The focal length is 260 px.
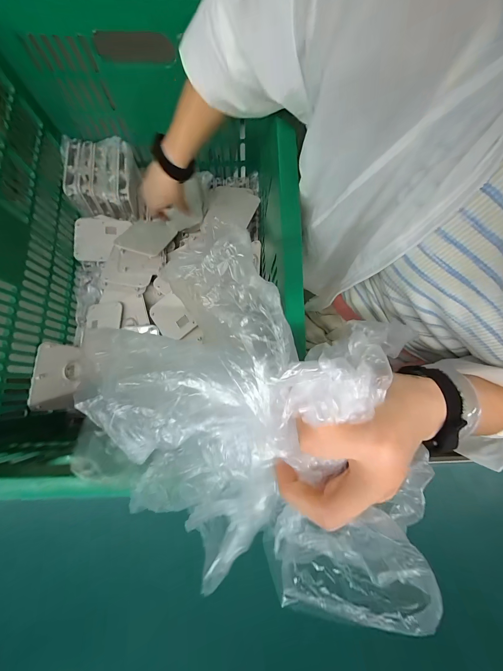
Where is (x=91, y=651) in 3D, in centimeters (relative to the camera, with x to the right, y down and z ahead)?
(-30.4, 60.0, 48.8)

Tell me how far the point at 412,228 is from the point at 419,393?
131 millimetres

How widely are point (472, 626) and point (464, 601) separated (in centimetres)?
2.9

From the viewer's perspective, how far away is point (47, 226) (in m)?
0.508

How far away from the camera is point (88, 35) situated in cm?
40.6

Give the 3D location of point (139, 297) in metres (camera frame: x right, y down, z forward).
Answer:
(-0.242, -0.082, 0.552)

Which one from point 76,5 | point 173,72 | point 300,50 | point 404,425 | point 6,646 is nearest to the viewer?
point 404,425

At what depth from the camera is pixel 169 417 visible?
0.537 feet

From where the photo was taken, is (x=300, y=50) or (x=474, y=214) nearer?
(x=474, y=214)

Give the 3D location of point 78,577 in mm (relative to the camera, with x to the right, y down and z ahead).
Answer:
(-431, 601, 637)

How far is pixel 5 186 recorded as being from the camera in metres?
0.422

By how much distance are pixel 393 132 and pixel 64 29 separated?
558 mm

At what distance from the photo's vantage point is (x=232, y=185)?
2.203ft

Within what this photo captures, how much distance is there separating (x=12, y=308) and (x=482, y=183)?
0.610 metres

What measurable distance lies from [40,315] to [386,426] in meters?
0.589

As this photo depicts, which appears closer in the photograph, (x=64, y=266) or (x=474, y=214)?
(x=474, y=214)

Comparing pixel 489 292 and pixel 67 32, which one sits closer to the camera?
pixel 489 292

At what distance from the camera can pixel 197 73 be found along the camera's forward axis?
0.283 metres

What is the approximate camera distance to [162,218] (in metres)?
0.518

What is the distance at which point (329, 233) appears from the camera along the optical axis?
0.287 m

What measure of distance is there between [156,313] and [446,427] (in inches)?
18.63

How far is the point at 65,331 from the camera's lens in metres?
0.545

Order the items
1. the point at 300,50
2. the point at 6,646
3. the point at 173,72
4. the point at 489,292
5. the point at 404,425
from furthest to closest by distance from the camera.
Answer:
the point at 6,646 > the point at 173,72 > the point at 300,50 > the point at 489,292 > the point at 404,425
